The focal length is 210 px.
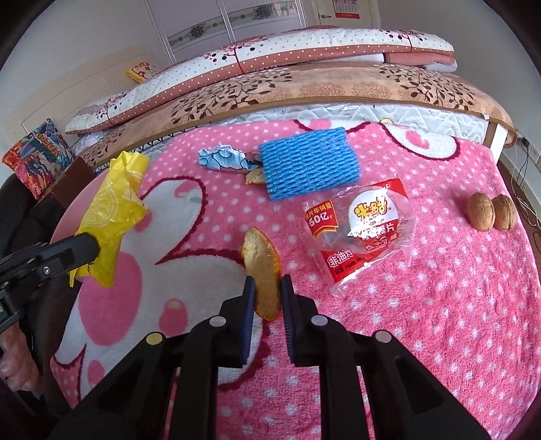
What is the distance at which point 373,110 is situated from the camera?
1.366 feet

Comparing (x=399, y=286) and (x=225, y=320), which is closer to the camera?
(x=225, y=320)

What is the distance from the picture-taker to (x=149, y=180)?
259 millimetres

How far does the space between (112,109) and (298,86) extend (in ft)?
2.60

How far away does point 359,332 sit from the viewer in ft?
0.37

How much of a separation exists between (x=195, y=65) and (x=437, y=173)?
2.506ft

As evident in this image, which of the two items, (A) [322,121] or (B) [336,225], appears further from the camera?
(A) [322,121]

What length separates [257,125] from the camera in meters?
0.27

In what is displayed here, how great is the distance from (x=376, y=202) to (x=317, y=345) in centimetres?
10.9

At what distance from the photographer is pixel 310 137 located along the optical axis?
0.596 feet

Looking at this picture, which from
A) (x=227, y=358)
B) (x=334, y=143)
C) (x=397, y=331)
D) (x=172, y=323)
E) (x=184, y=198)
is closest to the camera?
(x=227, y=358)

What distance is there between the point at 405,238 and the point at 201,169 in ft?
0.78

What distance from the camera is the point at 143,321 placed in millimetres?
144

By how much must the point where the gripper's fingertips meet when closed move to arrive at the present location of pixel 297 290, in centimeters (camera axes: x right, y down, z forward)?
(1.9, 0.5, 1.0)

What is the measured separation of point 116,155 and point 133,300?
60.9 cm

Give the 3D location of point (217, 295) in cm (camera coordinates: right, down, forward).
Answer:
(-3.8, 4.9, 14.9)

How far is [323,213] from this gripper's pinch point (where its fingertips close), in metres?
0.06

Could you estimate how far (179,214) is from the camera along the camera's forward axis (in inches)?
8.44

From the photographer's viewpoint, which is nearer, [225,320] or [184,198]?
[225,320]

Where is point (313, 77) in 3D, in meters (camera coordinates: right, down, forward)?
(0.115, -0.390, 0.421)

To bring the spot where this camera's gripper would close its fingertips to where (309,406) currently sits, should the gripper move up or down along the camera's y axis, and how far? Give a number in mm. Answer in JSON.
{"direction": "down", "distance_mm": 68}

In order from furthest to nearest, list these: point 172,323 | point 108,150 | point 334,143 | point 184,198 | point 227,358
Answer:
point 108,150
point 184,198
point 334,143
point 172,323
point 227,358

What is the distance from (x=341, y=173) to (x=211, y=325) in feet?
0.54

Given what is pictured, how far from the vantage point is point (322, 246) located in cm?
13.2

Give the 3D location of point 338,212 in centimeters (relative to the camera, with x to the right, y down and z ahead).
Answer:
(4.8, -1.2, 13.8)

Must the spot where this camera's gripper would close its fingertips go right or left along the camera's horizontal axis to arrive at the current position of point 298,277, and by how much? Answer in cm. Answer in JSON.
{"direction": "right", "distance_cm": 2.0}

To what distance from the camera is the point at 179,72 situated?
0.54m
